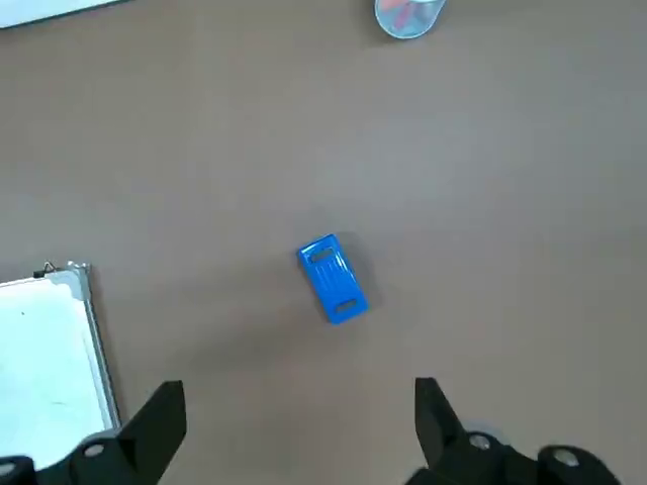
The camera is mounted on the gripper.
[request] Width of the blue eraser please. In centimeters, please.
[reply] 5.4
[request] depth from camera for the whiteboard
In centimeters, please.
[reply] 53.7
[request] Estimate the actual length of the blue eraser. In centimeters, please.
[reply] 10.9
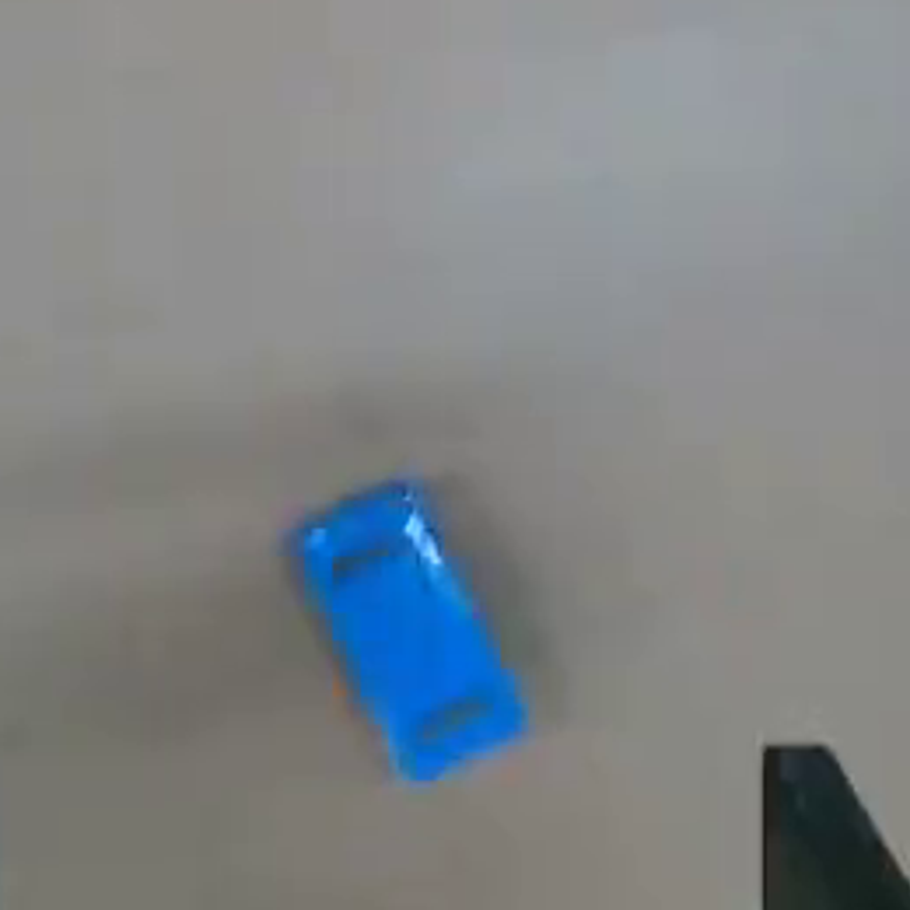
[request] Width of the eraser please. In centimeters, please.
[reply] 5.8
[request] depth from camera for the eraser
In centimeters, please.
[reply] 52.6
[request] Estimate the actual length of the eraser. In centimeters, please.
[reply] 11.1
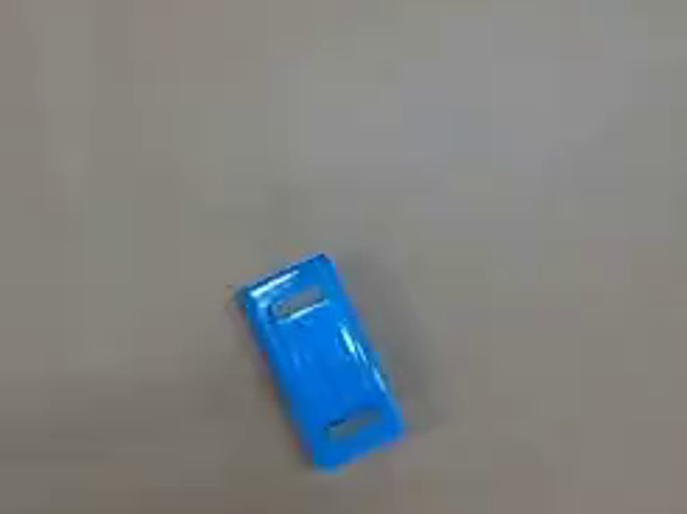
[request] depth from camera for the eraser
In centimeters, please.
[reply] 57.7
